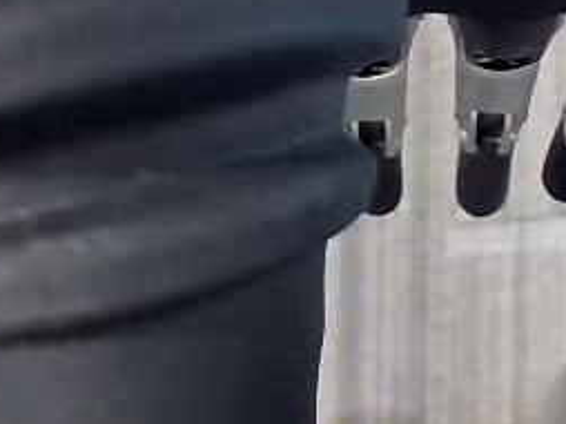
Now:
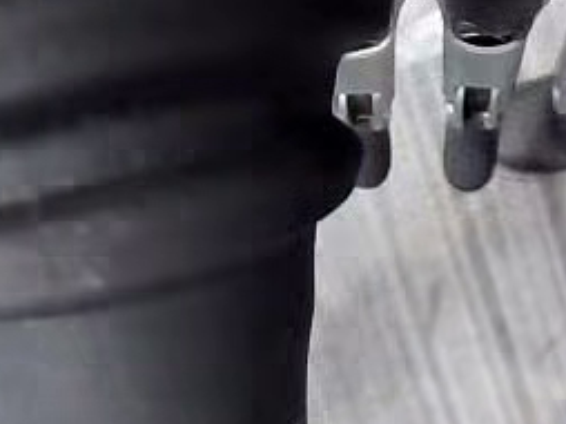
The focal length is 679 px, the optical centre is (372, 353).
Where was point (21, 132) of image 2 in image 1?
on the gripper
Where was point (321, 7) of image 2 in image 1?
on the gripper
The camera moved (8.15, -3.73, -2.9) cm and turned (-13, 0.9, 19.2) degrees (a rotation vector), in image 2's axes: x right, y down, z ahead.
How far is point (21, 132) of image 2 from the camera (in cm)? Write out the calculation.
Match in image 1: it moves with the camera, so can't triangulate
Estimated depth ~ 4.2 cm
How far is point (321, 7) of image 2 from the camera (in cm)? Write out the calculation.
Match in image 1: it moves with the camera, so can't triangulate
Estimated depth ~ 5.3 cm
